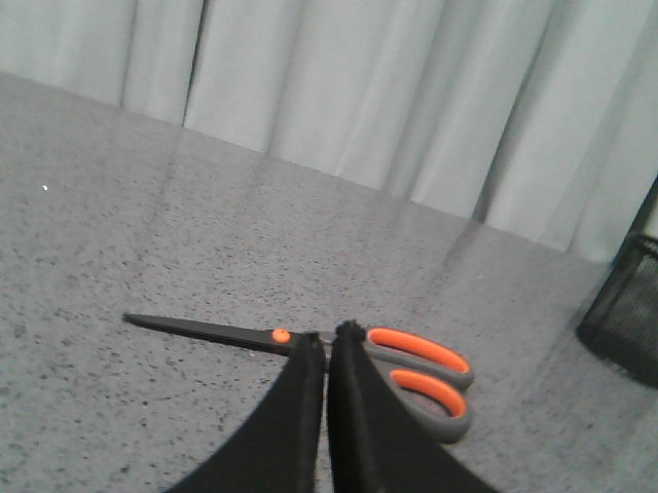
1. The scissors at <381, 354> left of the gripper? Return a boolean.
false
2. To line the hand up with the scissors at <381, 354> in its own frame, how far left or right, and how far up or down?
3.3 centimetres right; 10.1 centimetres down
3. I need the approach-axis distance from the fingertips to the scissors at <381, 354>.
15.1 centimetres
